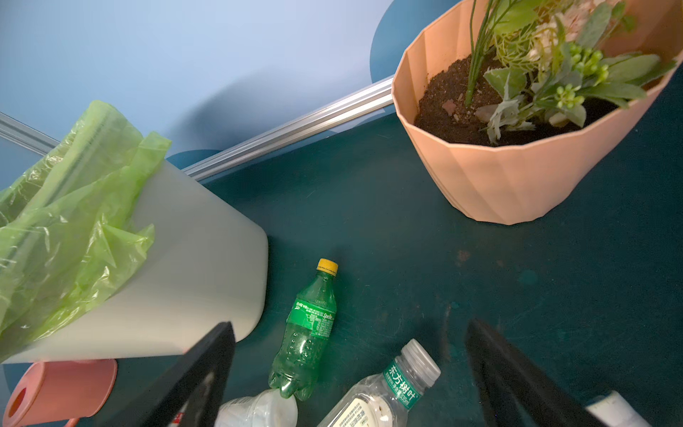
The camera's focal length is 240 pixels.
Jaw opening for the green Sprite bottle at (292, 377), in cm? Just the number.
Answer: 5.8
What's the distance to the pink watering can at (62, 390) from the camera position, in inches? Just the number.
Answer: 17.4
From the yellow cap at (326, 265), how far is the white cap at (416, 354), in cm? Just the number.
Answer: 15.6
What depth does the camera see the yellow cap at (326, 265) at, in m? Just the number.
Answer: 0.354
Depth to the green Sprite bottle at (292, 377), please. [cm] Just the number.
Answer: 29.0
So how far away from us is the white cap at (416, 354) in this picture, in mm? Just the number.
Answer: 254
